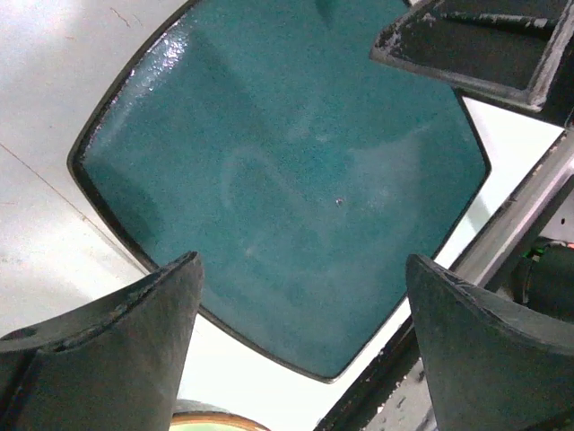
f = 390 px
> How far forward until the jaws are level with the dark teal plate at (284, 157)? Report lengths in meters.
0.061 meters
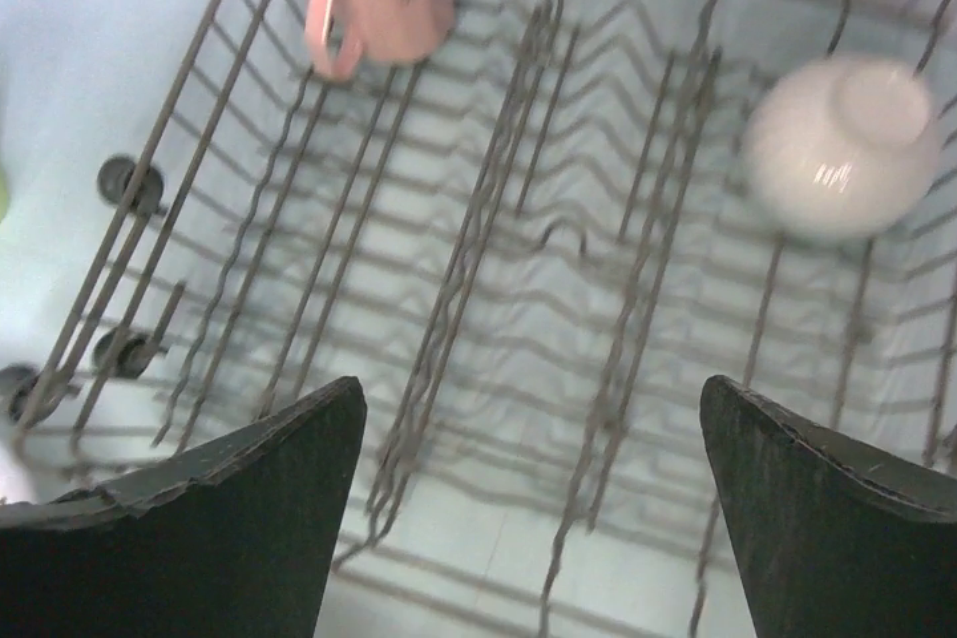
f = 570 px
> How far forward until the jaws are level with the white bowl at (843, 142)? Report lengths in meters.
0.196 meters
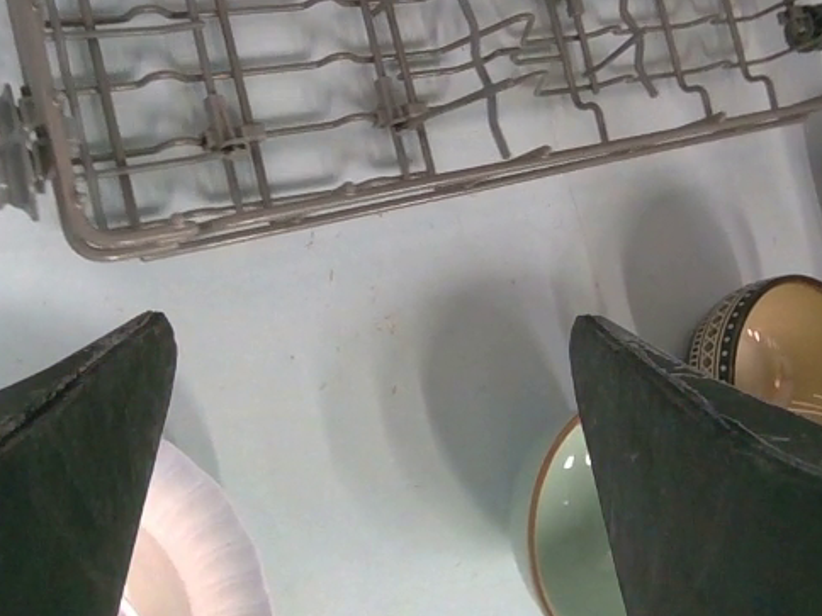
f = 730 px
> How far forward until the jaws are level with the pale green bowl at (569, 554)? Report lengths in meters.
0.027 meters
